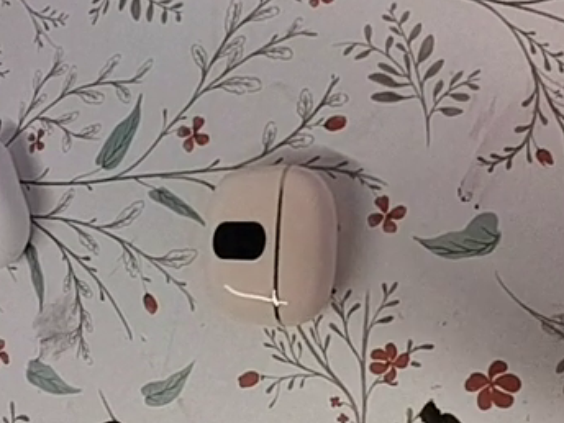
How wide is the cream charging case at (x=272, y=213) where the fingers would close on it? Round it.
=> ~4 centimetres
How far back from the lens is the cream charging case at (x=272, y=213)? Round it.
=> ~18 centimetres
